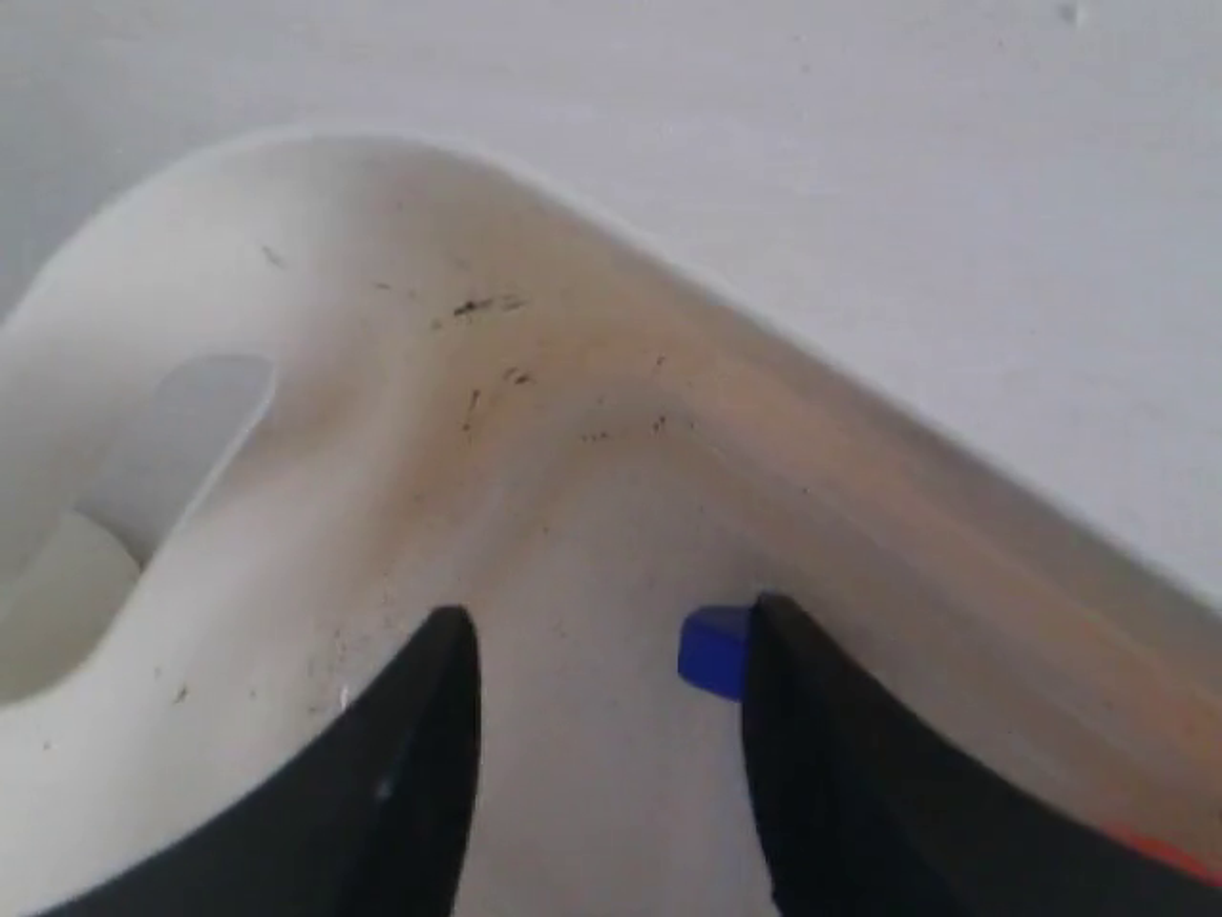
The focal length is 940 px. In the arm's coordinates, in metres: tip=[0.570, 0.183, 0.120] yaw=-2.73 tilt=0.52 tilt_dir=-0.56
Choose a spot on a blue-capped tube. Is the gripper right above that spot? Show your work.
Blue-capped tube: pixel (713, 654)
Where the gripper would land: (748, 589)
Error right in the picture ≈ -0.008 m
Error up in the picture ≈ -0.016 m
Picture right, in the arm's axes = (cos(yaw), sin(yaw)) = (cos(-2.73), sin(-2.73)) = (-0.916, -0.400)
Picture up, in the arm's axes = (-sin(yaw), cos(yaw)) = (0.400, -0.916)
Move = error right × picture right + error up × picture up = -0.008 × (-0.916, -0.400) + (-0.016) × (0.400, -0.916) = (0.001, 0.018) m
Target = tip + move = (0.570, 0.183) + (0.001, 0.018) = (0.571, 0.201) m
Length of the move = √(0.001² + 0.018²) = 0.018 m
Lined up (within 0.02 m)? 0.018 < 0.02, so yes
